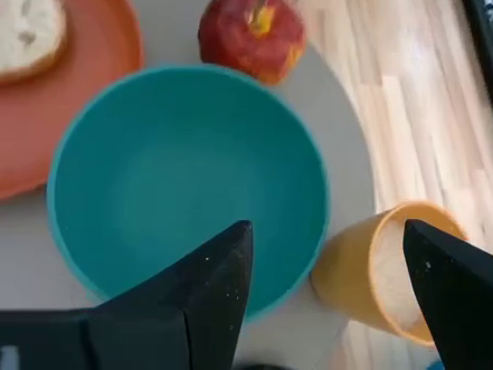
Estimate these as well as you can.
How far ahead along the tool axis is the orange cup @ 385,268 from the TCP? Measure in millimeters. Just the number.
87
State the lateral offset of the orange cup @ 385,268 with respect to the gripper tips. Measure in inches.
1.6 right
